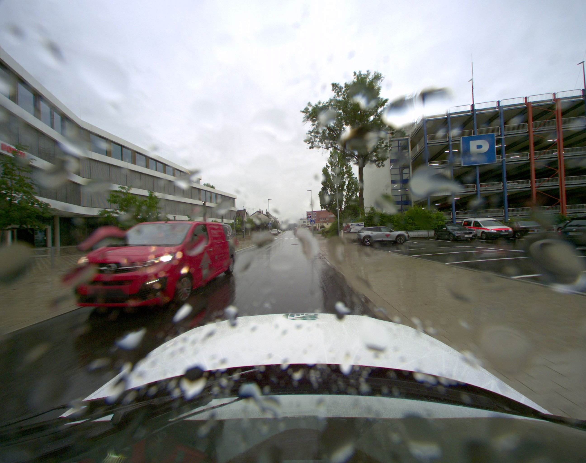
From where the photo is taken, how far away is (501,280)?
5.54 meters

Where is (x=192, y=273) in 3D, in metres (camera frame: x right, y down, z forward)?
(-2.37, 0.96, 4.94)

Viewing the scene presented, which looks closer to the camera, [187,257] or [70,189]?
[187,257]

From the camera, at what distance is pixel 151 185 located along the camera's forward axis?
141 feet

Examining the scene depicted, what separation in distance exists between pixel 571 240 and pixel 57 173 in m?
44.9

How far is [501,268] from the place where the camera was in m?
6.81

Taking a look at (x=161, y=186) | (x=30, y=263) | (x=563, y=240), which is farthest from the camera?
(x=161, y=186)

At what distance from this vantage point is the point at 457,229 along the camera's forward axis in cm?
1773

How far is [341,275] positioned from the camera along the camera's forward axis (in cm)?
747

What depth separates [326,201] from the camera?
36745 mm

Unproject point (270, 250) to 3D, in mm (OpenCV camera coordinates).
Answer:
(-5628, 4150, 46073)

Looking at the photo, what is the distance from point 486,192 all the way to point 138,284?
1309 inches

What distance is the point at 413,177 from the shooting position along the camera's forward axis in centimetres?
3092

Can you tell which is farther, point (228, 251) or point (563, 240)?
point (563, 240)

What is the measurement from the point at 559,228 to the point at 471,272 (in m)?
7.53

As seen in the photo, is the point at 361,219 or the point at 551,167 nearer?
the point at 361,219

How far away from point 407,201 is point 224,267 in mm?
30343

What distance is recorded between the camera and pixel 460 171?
27.2m

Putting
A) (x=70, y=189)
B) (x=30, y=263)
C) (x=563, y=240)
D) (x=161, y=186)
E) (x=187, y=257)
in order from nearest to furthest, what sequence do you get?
(x=187, y=257) < (x=563, y=240) < (x=30, y=263) < (x=70, y=189) < (x=161, y=186)

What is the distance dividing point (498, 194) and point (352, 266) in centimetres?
2778

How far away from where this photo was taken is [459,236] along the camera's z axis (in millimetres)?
17734

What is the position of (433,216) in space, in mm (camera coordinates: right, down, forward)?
(14101, -1410, 22601)

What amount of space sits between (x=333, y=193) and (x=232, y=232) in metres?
33.1
